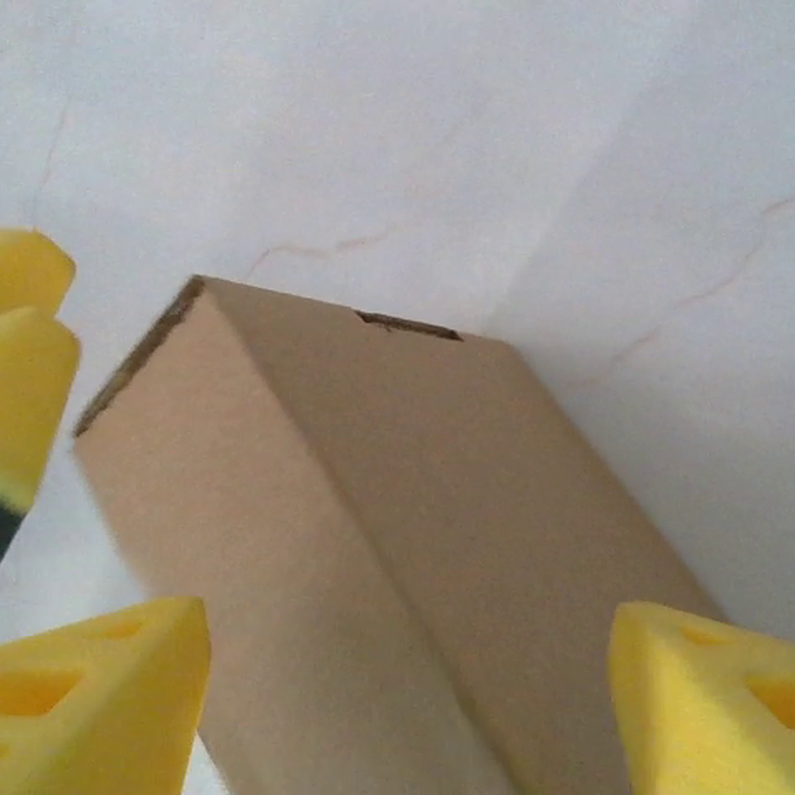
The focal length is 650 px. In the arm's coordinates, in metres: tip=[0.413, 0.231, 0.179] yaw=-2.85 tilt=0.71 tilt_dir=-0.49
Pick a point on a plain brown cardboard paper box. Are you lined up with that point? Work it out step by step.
Plain brown cardboard paper box: at (413, 554)
Spot straight below the gripper: (470, 595)
Error right in the picture: about -0.010 m
Error up in the picture: about 0.006 m
Picture right, in the arm's axes = (cos(yaw), sin(yaw)) = (cos(-2.85), sin(-2.85)) = (-0.958, -0.287)
Picture up, in the arm's axes = (-sin(yaw), cos(yaw)) = (0.287, -0.958)
Move = error right * picture right + error up * picture up = -0.010 * (-0.958, -0.287) + 0.006 * (0.287, -0.958) = (0.011, -0.003) m
Goal = tip + move = (0.413, 0.231) + (0.011, -0.003) = (0.424, 0.228) m
Distance to move = sqrt(0.011^2 + (-0.003)^2) = 0.011 m
Lined up (within 0.02 m)? 0.011 < 0.02, so yes
